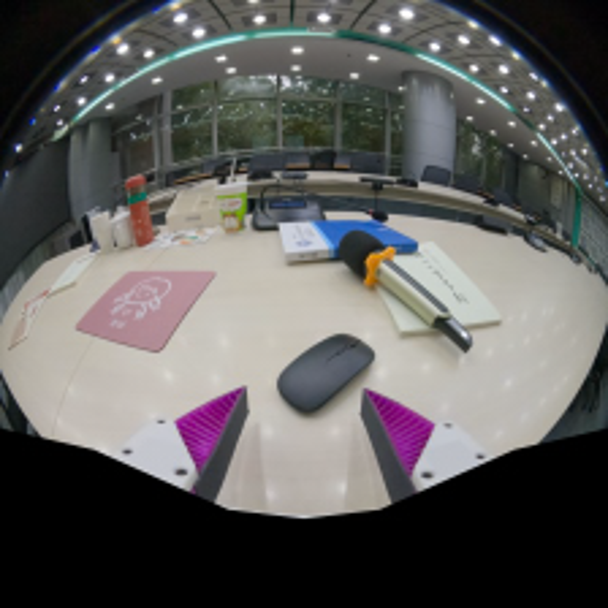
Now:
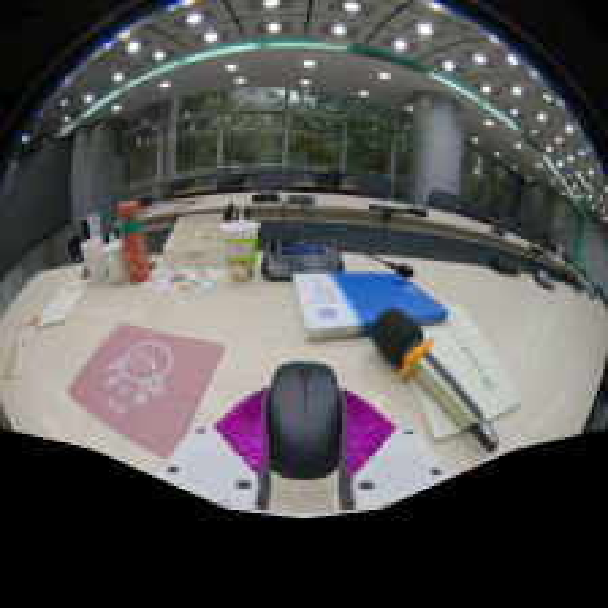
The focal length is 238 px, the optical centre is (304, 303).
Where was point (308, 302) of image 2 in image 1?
[288, 238]
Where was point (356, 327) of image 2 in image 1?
[328, 251]
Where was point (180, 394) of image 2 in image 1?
[175, 306]
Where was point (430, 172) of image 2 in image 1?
[423, 148]
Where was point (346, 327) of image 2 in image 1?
[319, 251]
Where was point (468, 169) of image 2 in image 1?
[465, 148]
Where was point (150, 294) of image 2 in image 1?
[154, 250]
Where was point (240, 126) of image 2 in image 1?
[234, 114]
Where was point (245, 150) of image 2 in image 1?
[240, 137]
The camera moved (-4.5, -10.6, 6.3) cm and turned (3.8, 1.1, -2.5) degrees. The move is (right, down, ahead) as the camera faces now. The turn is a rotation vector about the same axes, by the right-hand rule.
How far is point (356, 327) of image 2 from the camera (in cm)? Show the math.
In image 1: (328, 251)
Lens distortion: small
Corrected for the turn = (328, 251) rotated by (-3.8, -1.1, 2.5) degrees = (325, 268)
Disparity in y = 268 - 327 = -59 px
Pixels from centre = 268 - 303 = -35 px
Depth = (focal length × move down - pixels from centre × move ahead) / disparity = (238 × (-10.6) - (-35) × 6.3) / (-59) = (-2522.8 - (-220.5)) / (-59) = -2302.3 / (-59) = 39.0 cm
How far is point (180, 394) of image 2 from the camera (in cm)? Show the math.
In image 1: (175, 306)
Lens distortion: too large to triangulate
Depth by eye ≈ 27.4 cm
